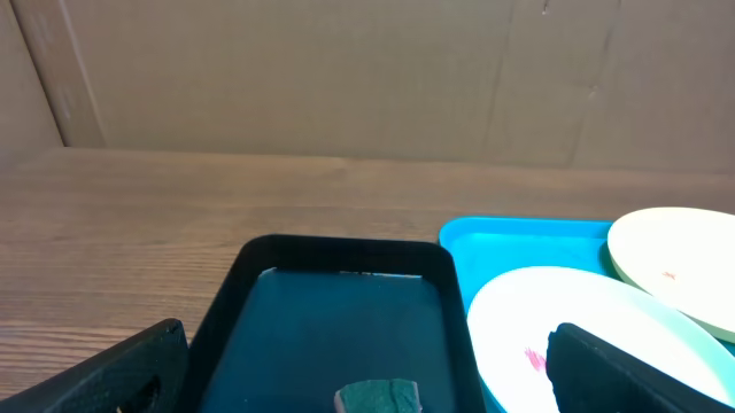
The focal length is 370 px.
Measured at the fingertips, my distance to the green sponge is 6.1 in.
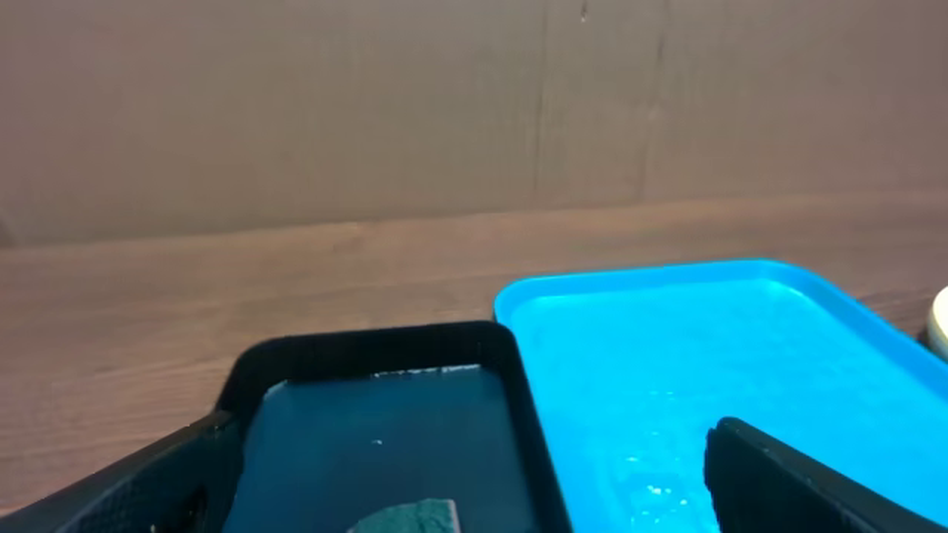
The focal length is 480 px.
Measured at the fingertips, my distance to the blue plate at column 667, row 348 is 12.5 in.
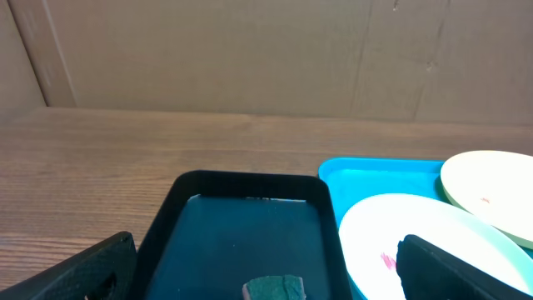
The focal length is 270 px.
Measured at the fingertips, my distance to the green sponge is 6.1 in.
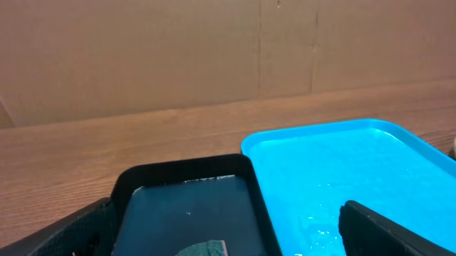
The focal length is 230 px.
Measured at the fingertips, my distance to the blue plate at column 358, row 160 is 13.8 in.
